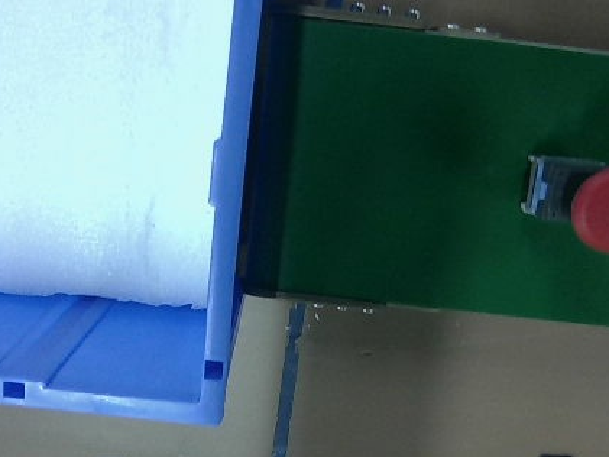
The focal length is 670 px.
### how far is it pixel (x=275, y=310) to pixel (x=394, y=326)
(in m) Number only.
0.081

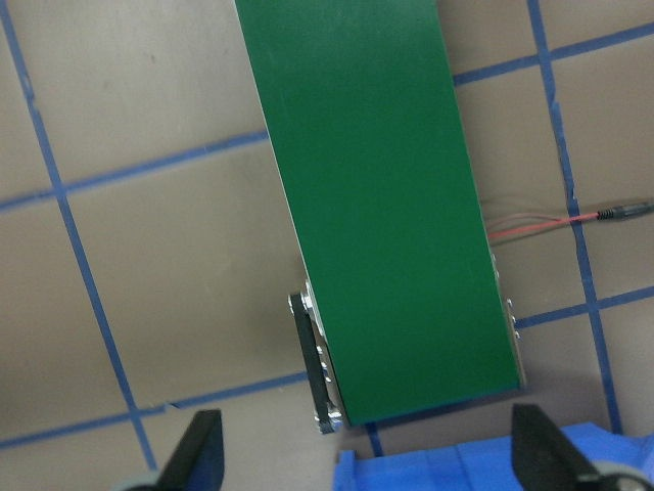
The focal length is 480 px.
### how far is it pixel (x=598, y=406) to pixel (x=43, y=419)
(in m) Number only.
0.576

